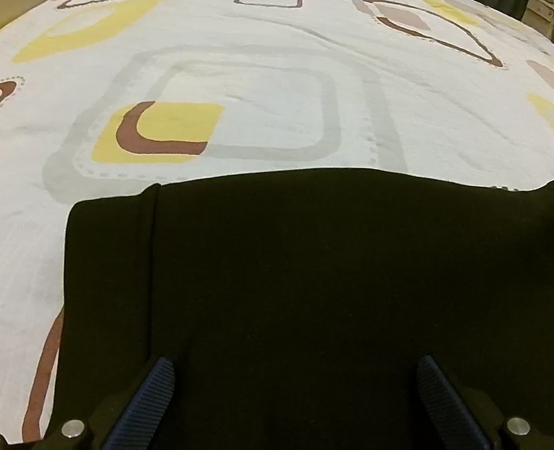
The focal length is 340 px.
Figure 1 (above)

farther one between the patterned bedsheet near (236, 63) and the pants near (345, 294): the patterned bedsheet
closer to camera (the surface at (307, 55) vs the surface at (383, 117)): the surface at (383, 117)
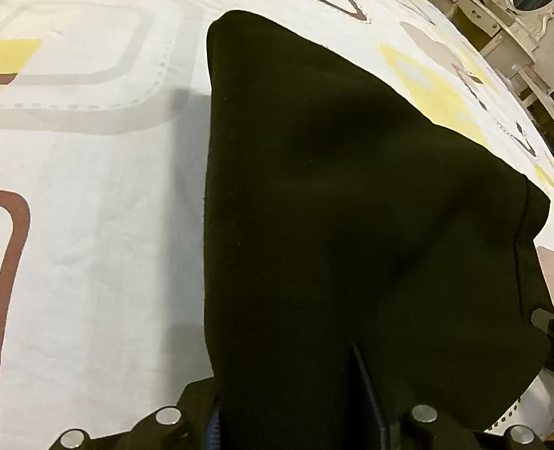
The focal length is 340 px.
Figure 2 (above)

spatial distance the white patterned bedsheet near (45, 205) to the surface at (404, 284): 6.8 inches
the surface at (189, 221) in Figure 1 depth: 4.9 inches
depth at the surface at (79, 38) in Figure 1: 14.0 inches
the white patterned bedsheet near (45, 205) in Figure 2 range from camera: 5.0 inches
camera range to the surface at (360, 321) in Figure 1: 4.3 inches
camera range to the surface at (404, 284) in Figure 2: 5.7 inches
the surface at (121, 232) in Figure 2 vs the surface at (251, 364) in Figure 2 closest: the surface at (251, 364) in Figure 2
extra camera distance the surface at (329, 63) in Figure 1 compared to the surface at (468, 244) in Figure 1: 6.5 inches
